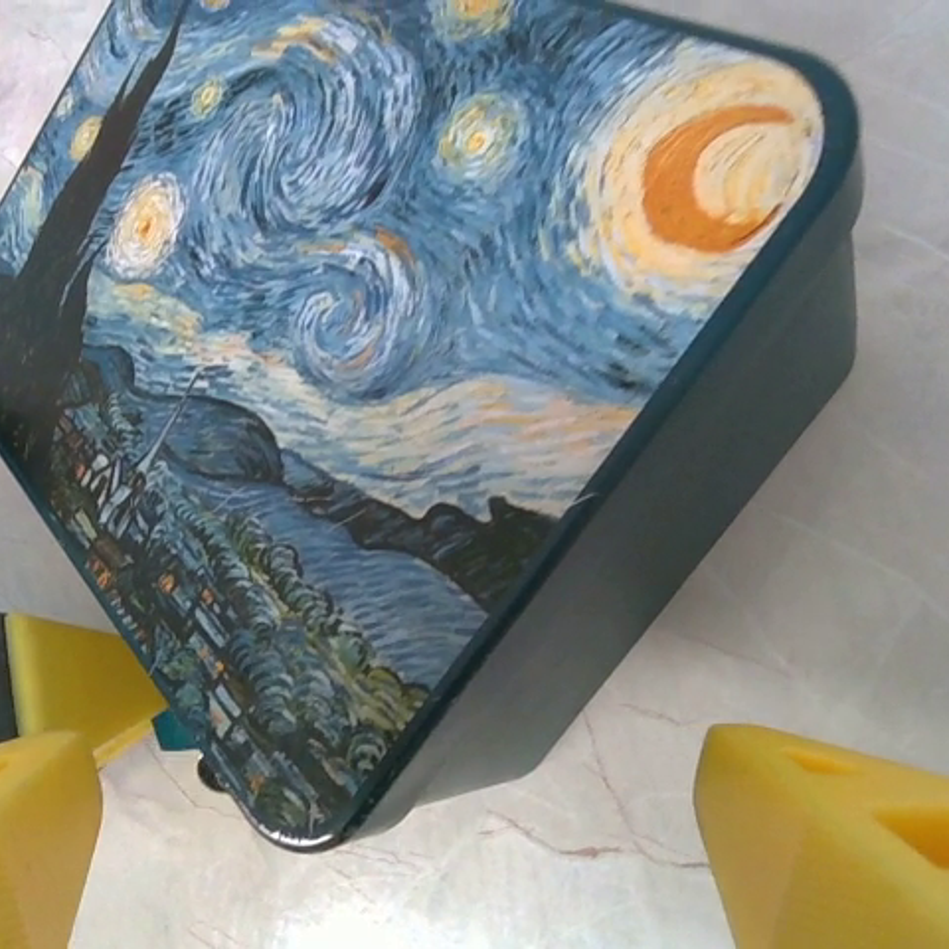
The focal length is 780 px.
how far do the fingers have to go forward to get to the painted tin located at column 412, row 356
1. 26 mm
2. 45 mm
2.
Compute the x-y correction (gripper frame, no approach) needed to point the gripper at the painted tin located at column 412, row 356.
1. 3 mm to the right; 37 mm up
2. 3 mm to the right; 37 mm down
1.
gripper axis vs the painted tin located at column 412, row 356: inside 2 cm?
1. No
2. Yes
1.
